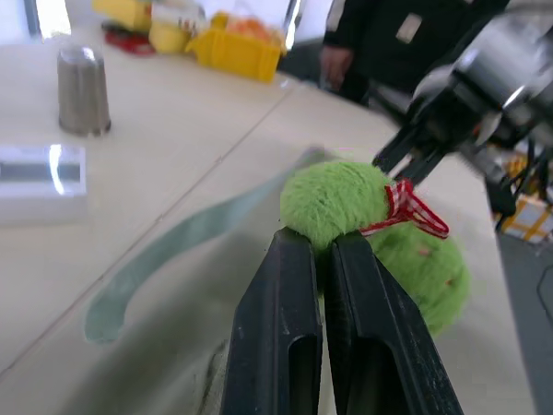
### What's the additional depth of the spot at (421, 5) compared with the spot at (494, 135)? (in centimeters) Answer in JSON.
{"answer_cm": 62.9}

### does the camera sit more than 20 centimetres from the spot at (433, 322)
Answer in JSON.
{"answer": false}

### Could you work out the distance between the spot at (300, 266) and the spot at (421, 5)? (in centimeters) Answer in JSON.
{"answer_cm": 99.6}

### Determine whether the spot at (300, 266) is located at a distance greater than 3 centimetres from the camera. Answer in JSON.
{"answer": true}

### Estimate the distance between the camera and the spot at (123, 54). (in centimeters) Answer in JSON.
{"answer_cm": 63.1}

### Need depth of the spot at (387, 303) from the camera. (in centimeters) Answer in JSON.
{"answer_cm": 6.6}

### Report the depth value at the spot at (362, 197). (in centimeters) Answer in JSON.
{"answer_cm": 9.6}

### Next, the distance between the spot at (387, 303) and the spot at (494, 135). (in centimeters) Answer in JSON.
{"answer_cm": 21.9}

